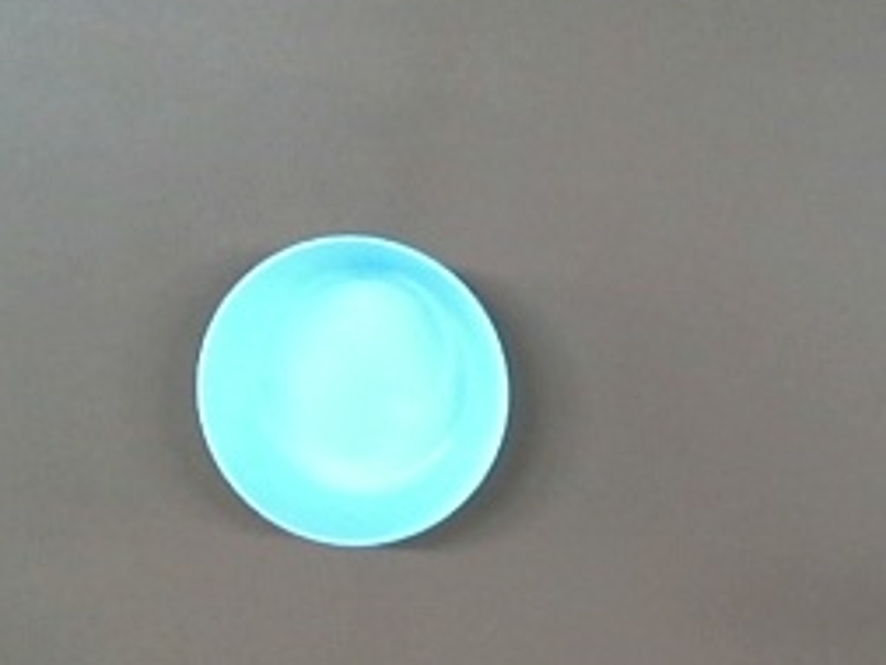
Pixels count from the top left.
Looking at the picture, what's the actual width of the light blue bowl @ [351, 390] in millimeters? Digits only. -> 121
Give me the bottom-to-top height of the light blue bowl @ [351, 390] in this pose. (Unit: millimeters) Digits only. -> 27
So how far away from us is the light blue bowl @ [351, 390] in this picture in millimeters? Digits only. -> 557
